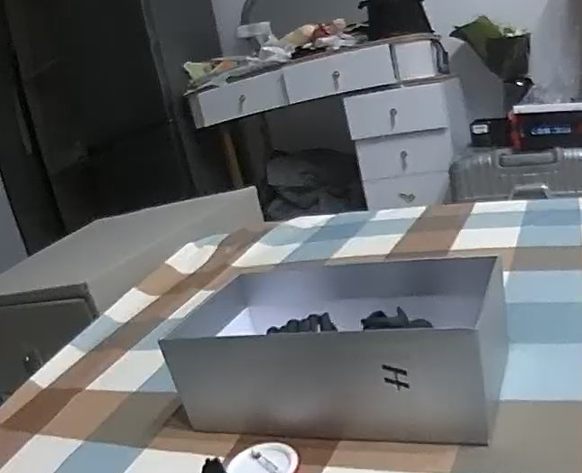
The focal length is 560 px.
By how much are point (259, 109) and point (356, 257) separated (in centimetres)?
155.4

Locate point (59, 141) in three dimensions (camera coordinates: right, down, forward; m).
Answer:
(-1.144, -0.522, 2.575)

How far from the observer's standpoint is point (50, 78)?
2467mm

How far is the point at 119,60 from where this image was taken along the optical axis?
2188 millimetres

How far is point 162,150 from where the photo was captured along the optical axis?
88.09 inches

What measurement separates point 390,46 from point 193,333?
162.9 cm

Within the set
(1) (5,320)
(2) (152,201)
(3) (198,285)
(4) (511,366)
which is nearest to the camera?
(4) (511,366)

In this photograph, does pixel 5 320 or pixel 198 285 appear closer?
pixel 198 285

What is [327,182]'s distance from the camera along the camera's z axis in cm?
219.6

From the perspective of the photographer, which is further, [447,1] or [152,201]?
[152,201]

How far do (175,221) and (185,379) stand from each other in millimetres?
502

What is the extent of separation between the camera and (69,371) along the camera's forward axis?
48.9 centimetres

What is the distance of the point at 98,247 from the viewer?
79.4 cm

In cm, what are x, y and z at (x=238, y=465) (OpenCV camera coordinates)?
(-3.0, 11.9, 27.6)

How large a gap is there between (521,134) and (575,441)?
1.39 m

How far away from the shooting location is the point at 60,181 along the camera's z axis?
8.736 feet

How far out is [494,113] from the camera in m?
2.04

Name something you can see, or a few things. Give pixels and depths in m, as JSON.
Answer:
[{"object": "open silver rectangular box", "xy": [348, 381], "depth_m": 0.263}]
